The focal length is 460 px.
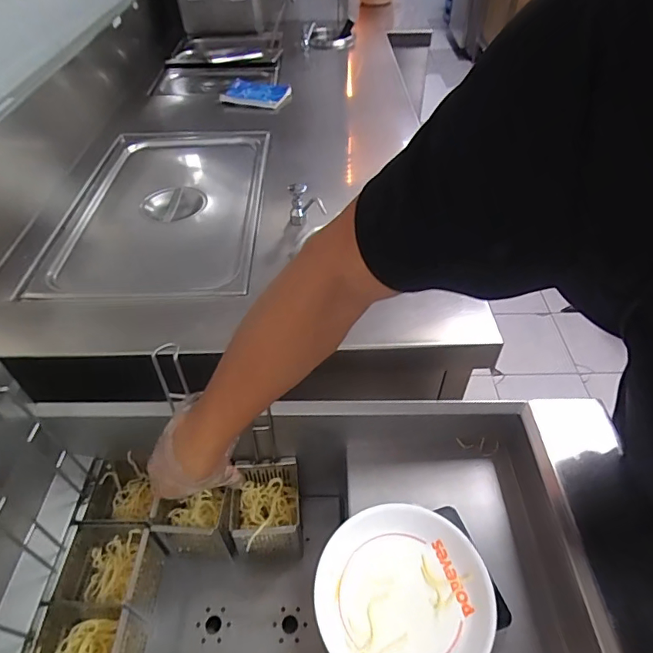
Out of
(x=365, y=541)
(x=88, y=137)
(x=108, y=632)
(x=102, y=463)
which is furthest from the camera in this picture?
(x=88, y=137)

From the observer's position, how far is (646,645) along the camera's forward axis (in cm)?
41.7

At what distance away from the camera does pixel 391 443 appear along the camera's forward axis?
62.6cm

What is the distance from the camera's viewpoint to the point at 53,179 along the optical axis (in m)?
1.134

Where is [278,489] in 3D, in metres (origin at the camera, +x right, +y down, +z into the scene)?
(-0.071, 0.239, 0.678)

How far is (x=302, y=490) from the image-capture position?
0.731 meters

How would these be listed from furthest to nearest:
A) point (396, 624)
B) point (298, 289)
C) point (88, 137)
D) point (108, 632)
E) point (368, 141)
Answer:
point (368, 141) → point (88, 137) → point (108, 632) → point (396, 624) → point (298, 289)

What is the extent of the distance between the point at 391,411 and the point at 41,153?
98.9cm

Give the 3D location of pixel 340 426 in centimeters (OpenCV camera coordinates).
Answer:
(1.8, 12.9, 59.5)

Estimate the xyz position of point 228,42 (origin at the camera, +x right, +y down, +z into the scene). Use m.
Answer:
(-0.315, -0.909, 1.483)

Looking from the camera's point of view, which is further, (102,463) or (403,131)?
(403,131)

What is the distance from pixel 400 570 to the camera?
0.494 m

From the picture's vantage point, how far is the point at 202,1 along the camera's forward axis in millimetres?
1358

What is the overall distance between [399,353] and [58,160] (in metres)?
0.972

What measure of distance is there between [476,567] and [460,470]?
14.0cm

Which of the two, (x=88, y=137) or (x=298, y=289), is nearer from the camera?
(x=298, y=289)

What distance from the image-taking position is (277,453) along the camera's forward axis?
65.6 cm

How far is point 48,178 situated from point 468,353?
108.4 cm

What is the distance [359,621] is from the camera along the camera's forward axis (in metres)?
0.462

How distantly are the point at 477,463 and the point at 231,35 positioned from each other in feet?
4.882

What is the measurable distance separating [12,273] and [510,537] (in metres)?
0.789

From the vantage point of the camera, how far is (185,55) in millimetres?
1314

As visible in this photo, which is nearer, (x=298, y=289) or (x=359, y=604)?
(x=298, y=289)
